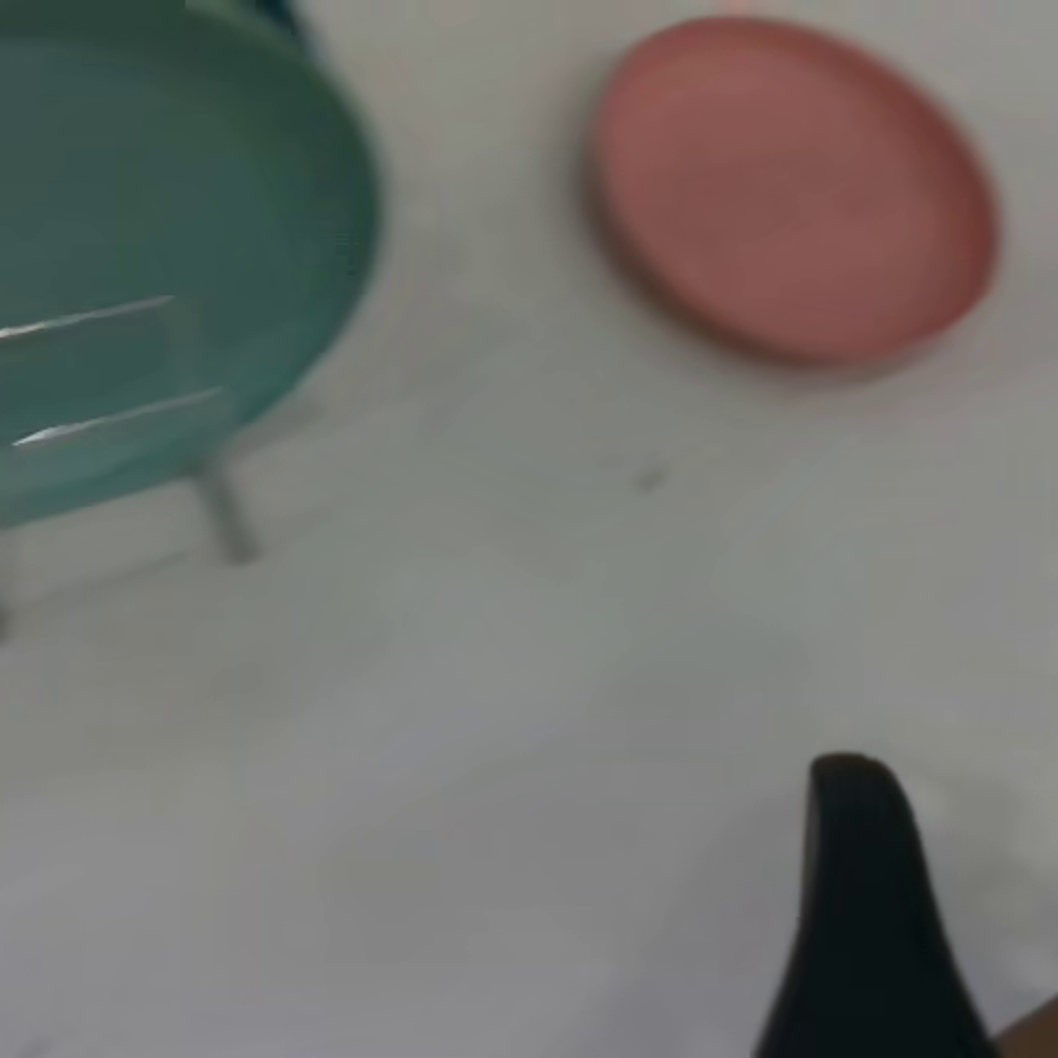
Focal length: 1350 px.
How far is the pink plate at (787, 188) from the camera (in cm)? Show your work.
Physical size ≈ 19.8 cm
Edge pixels: (603, 98), (986, 289)
Size in pixels = √((986 - 603)² + (289 - 98)²) = 428 px
Distance from the camera = focal length · physical size / size in pixels = 1350 · 19.8 / 428 = 62.5 cm
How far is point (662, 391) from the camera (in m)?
0.565
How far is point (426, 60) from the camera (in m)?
0.622
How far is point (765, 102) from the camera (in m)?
0.669
